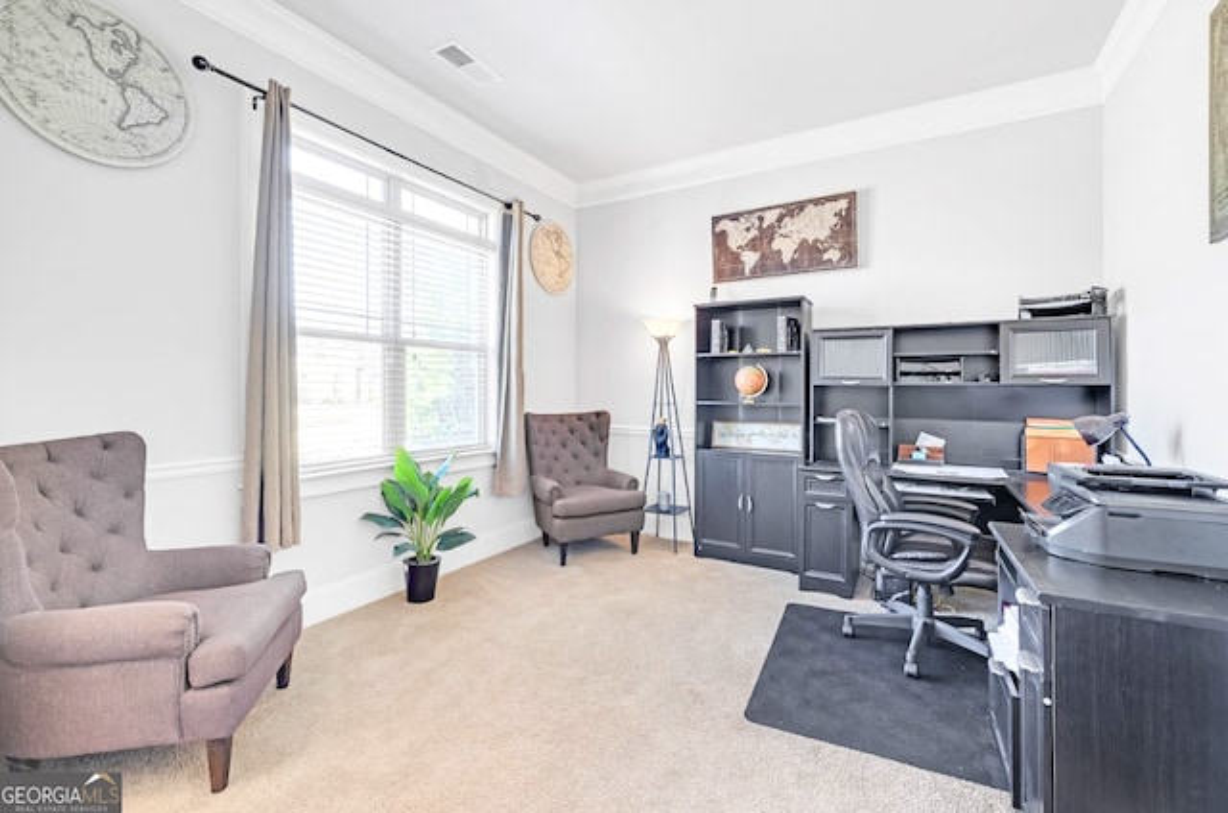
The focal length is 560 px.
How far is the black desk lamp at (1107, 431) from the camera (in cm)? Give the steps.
Edges: (1073, 420), (1150, 464)
Actual span ≈ 37.0 cm
Apparent span = √((1150 − 1073)² + (464 − 420)²) = 89 px
Distance = focal length × actual span / apparent span = 560 × 37.0 / 89 = 232.8 cm
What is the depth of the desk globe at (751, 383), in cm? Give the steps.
Edges: (752, 364), (752, 402)
Actual span ≈ 27.2 cm
Apparent span = 402 − 364 = 38 px
Distance = focal length × actual span / apparent span = 560 × 27.2 / 38 = 400.8 cm
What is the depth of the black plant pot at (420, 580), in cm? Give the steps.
Edges: (414, 557), (414, 604)
Actual span ≈ 26.7 cm
Apparent span = 604 − 557 = 47 px
Distance = focal length × actual span / apparent span = 560 × 26.7 / 47 = 318.1 cm
